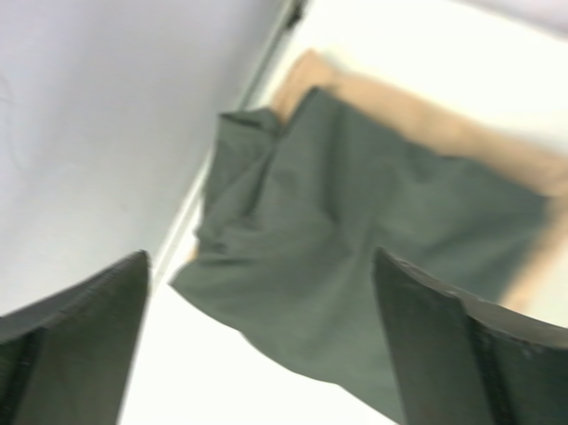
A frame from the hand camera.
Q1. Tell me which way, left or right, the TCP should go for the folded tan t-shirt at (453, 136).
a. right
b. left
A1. a.

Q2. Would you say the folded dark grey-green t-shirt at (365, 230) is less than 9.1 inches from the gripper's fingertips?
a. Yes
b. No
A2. a.

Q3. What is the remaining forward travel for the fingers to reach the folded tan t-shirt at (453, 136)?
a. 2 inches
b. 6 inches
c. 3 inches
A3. b.

